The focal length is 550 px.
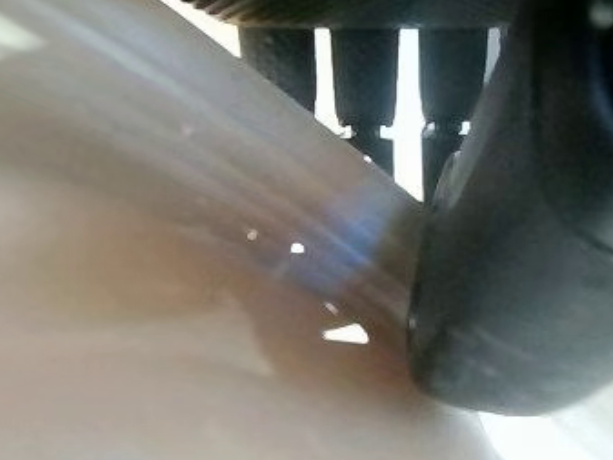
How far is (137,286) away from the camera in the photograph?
0.114 m

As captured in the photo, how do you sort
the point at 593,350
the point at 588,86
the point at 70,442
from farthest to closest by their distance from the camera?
the point at 70,442
the point at 593,350
the point at 588,86

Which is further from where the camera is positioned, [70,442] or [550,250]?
[70,442]

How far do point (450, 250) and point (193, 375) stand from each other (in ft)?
0.200

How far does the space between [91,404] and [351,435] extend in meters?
0.045

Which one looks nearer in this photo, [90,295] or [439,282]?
[439,282]

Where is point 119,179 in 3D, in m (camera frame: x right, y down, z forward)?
(-0.034, -0.010, 0.114)

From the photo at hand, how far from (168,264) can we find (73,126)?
3.0cm

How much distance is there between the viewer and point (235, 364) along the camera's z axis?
0.112 metres

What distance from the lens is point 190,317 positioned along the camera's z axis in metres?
0.114

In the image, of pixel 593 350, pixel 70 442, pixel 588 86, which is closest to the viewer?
pixel 588 86

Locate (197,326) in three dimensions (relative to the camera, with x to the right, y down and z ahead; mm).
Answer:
(-19, 18, 114)

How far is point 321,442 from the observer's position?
0.109 metres

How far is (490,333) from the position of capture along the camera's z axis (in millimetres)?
67

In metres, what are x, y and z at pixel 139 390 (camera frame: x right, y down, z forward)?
(-0.027, 0.027, 0.107)

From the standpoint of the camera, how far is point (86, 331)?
0.108 meters

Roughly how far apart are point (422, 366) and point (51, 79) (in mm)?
80

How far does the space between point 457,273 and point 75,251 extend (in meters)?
0.075

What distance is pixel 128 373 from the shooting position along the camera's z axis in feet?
0.353

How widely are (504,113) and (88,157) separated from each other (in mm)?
85

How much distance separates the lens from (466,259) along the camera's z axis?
6.4cm

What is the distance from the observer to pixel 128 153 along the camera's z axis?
111 mm
